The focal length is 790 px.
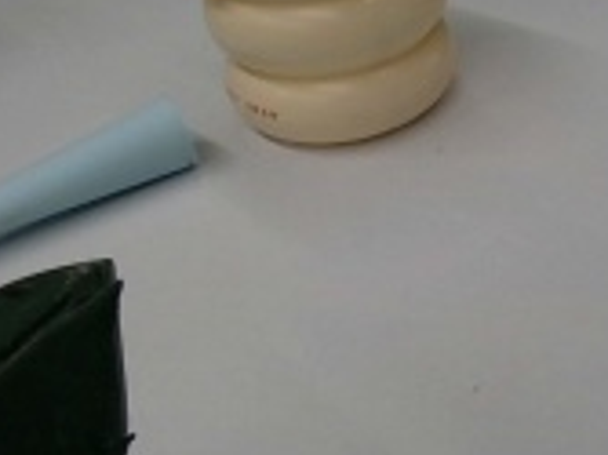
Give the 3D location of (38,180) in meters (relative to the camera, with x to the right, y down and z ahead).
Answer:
(-0.101, -0.018, 0.325)

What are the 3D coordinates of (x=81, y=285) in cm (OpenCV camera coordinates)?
(-2.3, 0.6, 8.7)

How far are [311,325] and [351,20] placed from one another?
0.385 ft

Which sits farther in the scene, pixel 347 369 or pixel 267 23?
pixel 267 23

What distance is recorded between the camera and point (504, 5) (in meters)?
0.41

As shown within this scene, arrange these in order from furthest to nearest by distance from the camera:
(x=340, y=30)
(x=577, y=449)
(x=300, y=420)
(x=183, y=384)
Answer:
(x=340, y=30), (x=183, y=384), (x=300, y=420), (x=577, y=449)

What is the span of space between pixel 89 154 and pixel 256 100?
0.07m

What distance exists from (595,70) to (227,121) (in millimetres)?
169

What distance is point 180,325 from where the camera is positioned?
27.4cm

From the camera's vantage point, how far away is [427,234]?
0.28m

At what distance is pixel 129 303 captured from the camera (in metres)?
0.29

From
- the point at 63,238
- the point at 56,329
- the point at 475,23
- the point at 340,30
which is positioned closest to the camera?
the point at 56,329

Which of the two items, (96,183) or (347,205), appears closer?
(347,205)

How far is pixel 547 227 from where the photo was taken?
271 millimetres

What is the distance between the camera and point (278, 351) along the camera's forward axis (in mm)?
255

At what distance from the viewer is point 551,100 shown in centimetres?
33.2

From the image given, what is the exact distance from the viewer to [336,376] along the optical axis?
241 mm

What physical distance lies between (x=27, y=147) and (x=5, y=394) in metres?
0.34

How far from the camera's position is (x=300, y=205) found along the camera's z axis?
312 millimetres

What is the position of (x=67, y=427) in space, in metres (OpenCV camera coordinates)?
(-0.023, 0.020, 0.082)

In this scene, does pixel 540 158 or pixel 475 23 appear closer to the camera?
pixel 540 158

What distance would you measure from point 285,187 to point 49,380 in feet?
0.81
